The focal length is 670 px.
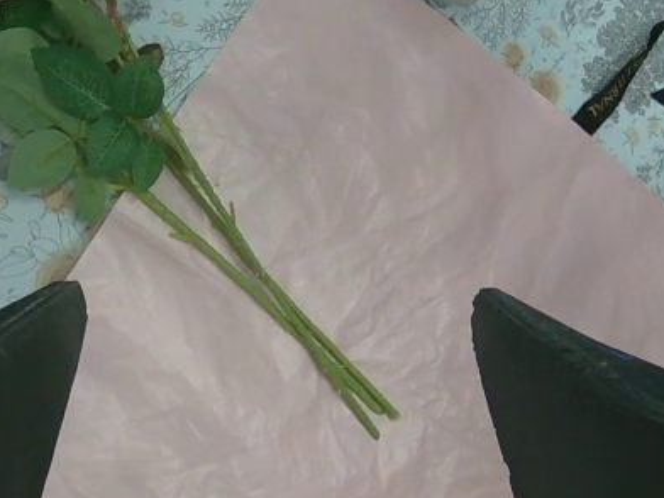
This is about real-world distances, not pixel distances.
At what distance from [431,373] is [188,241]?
0.195m

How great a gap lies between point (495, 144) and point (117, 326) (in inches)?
12.43

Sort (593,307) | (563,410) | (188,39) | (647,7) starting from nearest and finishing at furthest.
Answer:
(563,410) < (188,39) < (593,307) < (647,7)

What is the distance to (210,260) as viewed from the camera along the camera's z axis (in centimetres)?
42.3

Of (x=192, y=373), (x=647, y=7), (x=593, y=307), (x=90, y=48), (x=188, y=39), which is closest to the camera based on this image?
(x=90, y=48)

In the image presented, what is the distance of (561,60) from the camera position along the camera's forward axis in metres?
0.569

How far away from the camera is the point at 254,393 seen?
42.5 cm

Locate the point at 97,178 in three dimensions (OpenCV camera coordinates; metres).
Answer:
(-0.139, -0.042, 0.384)

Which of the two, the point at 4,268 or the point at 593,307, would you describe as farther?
the point at 593,307

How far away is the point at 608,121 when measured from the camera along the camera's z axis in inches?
22.93

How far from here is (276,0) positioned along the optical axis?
46.5 centimetres

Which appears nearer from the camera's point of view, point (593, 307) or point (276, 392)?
point (276, 392)

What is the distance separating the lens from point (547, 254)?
535 mm

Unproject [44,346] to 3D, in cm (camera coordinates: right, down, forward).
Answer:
(-5.5, 1.9, 12.3)

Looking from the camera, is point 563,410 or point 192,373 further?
point 192,373

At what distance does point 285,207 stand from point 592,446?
1.192ft

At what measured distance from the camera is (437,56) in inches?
20.27

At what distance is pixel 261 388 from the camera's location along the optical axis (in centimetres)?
42.8

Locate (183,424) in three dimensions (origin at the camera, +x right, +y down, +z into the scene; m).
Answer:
(-0.091, 0.107, 0.404)

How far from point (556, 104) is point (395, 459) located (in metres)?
0.315

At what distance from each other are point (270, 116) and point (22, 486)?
0.363 meters

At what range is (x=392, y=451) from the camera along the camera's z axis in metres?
0.461

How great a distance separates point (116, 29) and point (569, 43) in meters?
0.394
